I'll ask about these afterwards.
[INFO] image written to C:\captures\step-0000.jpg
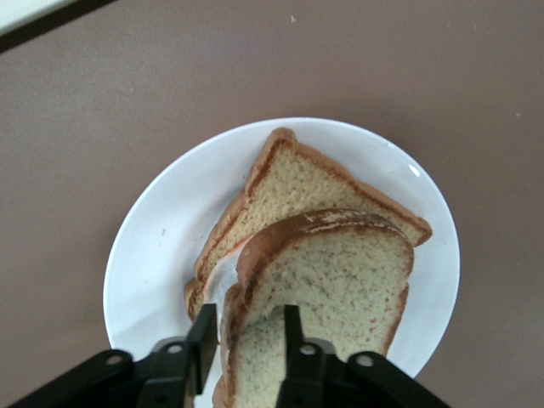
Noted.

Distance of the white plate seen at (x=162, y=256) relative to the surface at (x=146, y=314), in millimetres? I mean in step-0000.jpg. 39 mm
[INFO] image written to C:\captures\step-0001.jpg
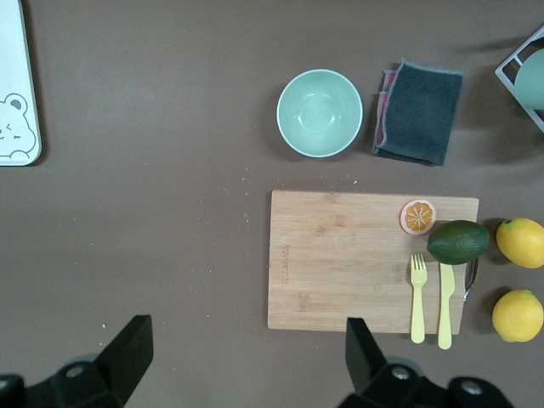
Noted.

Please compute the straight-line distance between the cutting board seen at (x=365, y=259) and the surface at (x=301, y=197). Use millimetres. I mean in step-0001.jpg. 148 mm
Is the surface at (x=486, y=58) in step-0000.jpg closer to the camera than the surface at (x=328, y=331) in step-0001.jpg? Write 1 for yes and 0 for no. 1
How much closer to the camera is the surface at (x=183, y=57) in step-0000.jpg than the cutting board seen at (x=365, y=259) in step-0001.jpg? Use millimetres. 347 mm
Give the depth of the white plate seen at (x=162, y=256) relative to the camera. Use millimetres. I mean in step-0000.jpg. 197 mm
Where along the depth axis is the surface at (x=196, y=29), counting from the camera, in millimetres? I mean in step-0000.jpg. 187 mm
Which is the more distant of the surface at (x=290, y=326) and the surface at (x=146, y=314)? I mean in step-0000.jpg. the surface at (x=146, y=314)
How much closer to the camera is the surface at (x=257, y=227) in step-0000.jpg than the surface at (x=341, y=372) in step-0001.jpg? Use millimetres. 410 mm
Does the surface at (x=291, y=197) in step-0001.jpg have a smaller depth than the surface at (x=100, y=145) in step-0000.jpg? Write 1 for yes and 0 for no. 0
